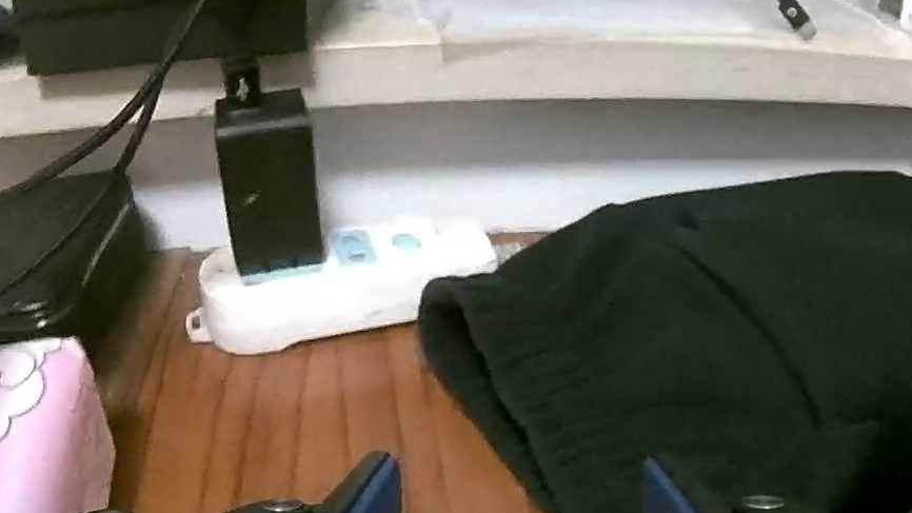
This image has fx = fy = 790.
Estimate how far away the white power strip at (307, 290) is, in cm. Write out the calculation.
Physical span ≈ 12.9 cm
Edge pixels: (197, 309), (496, 259)
Apparent span = √((496 − 197)² + (309 − 259)²) = 303 px
Distance from the camera = focal length × physical span ÷ apparent span = 790 × 12.9 ÷ 303 = 33.6 cm
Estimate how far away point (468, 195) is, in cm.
40.4
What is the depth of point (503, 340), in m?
0.298
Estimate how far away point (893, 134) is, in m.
0.438
